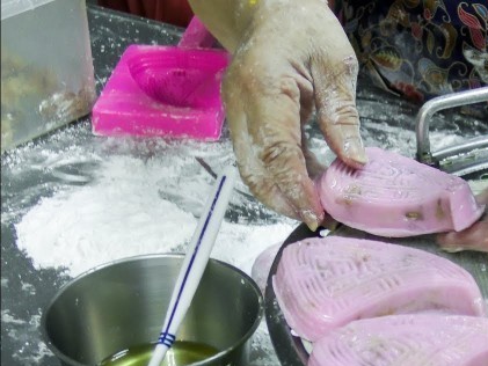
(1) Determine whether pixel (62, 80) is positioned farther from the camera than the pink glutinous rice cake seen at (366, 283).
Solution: yep
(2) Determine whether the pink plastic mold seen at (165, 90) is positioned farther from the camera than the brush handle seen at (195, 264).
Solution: yep
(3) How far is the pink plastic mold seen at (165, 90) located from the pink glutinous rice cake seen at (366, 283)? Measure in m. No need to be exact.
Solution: 0.26
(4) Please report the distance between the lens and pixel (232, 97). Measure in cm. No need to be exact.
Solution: 71
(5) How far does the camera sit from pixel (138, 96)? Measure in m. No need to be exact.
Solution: 0.85
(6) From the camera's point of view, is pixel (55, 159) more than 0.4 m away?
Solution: yep
